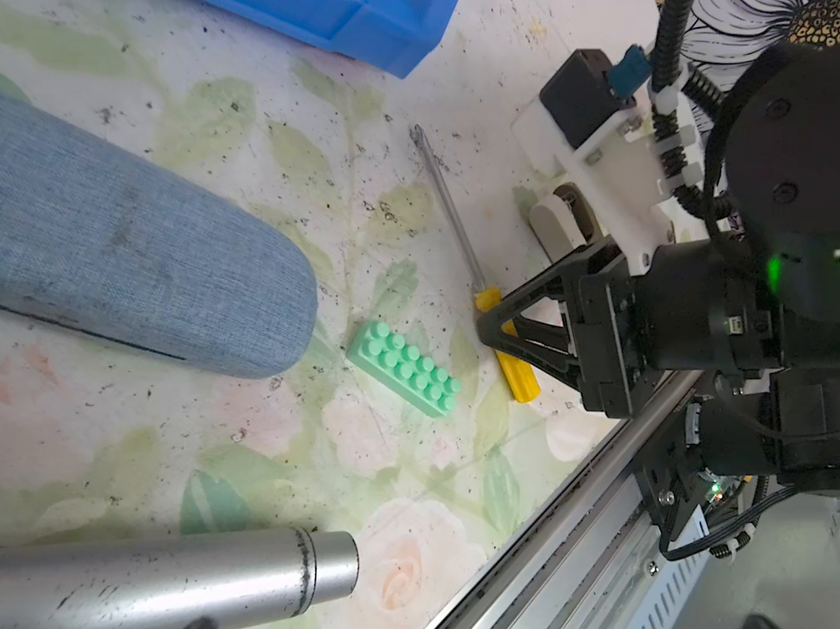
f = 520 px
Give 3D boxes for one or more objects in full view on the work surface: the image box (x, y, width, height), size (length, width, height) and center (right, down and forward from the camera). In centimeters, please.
- green toy brick: [347, 321, 114, 97], [5.7, 2.0, 1.6], [-0.9, 2.9, 26.3] cm

